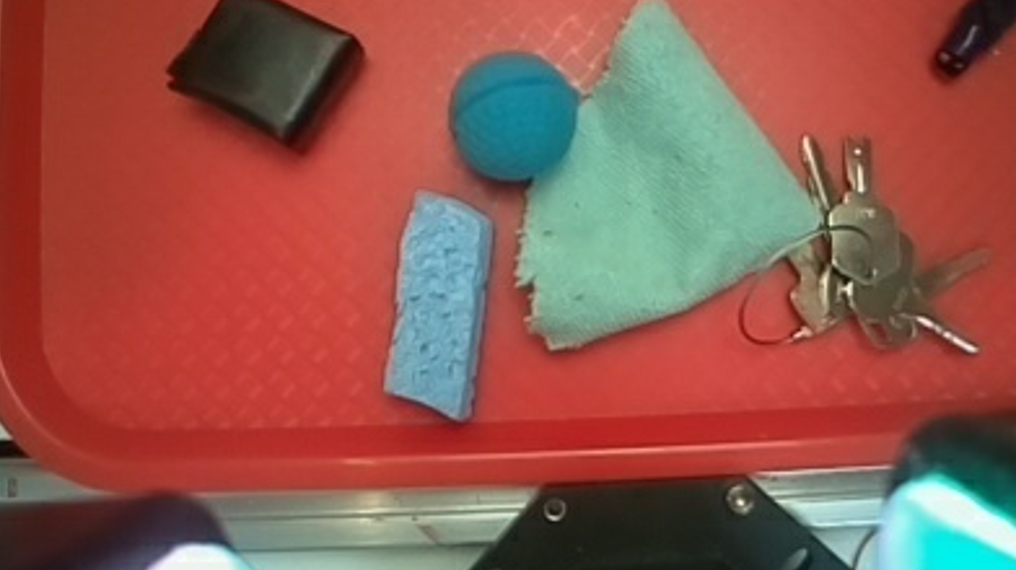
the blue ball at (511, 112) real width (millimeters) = 37
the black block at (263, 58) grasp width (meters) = 0.049
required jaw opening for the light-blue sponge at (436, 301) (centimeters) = 2.7
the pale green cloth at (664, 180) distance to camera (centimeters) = 27.5
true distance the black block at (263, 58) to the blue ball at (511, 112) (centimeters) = 8.7
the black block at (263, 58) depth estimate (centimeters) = 27.2
